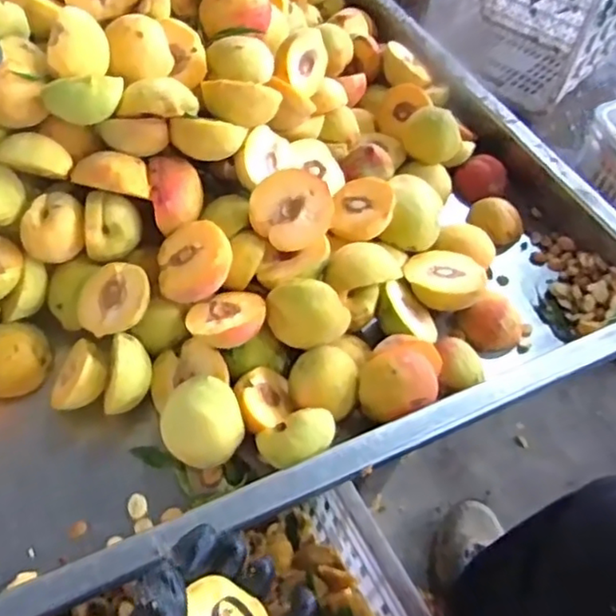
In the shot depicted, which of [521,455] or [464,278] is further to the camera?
[521,455]

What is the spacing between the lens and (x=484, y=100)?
2.264 feet

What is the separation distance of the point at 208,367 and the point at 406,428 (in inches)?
6.09

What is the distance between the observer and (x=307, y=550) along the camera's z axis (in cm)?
71.5

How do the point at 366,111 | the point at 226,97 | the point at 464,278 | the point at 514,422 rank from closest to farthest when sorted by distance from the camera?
the point at 226,97 < the point at 464,278 < the point at 366,111 < the point at 514,422

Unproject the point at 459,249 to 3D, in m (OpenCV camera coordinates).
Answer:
(0.146, -0.058, 0.611)

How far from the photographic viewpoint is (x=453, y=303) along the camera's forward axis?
1.806 ft

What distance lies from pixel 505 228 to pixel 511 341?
0.418ft

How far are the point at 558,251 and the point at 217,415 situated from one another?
1.282 ft

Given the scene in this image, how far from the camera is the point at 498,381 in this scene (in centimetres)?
50.2

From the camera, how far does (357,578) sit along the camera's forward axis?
673 mm

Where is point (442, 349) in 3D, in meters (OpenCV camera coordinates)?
(0.111, 0.033, 0.533)

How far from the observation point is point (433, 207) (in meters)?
0.613

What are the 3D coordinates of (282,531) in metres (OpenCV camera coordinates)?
(-0.030, 0.252, 0.740)

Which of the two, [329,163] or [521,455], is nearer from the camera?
[329,163]

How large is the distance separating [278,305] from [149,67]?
229mm

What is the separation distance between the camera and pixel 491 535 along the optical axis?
0.828m

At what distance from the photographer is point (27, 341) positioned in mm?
499

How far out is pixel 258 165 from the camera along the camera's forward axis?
528 millimetres

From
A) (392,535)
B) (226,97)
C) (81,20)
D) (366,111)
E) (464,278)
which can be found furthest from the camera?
(392,535)

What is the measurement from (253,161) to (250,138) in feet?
0.067

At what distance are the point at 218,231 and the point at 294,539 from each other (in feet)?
1.347

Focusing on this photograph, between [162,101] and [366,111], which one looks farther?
[366,111]
